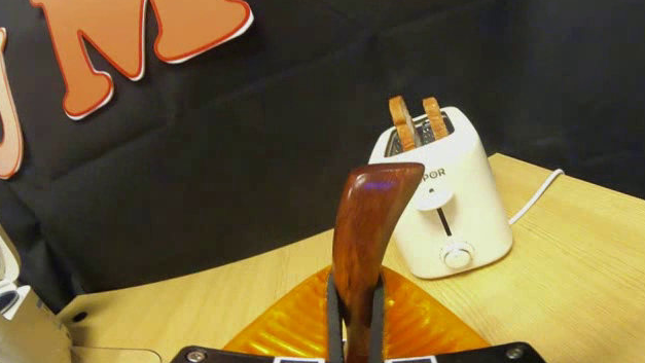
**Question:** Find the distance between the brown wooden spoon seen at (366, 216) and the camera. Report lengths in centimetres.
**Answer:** 10.7

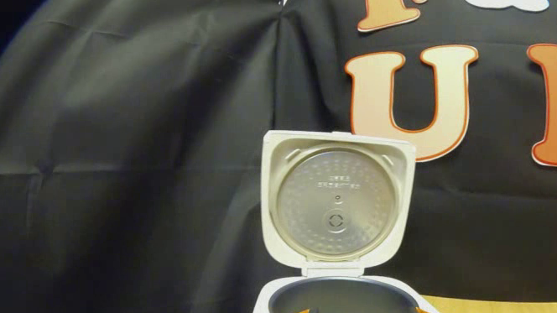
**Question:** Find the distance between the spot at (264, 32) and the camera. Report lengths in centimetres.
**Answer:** 92.8

